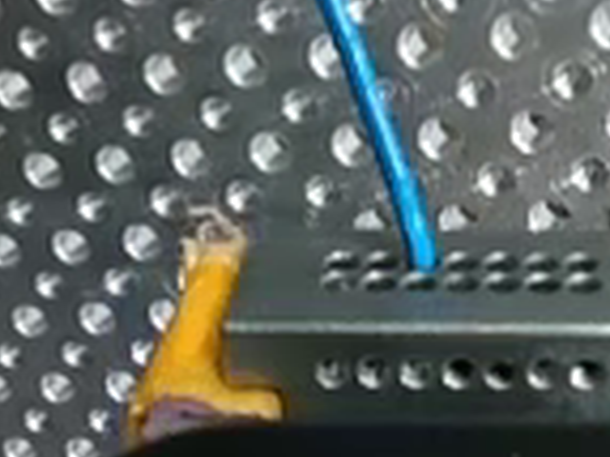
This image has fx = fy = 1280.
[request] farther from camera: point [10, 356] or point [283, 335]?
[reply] point [10, 356]
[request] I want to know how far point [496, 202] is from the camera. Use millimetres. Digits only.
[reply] 265
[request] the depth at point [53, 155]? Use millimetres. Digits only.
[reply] 309
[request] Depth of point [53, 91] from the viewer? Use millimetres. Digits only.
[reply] 300
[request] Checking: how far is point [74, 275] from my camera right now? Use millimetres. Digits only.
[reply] 323
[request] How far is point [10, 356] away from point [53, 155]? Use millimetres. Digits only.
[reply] 65
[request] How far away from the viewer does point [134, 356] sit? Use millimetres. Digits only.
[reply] 327
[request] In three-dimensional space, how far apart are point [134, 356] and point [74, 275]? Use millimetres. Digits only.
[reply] 25
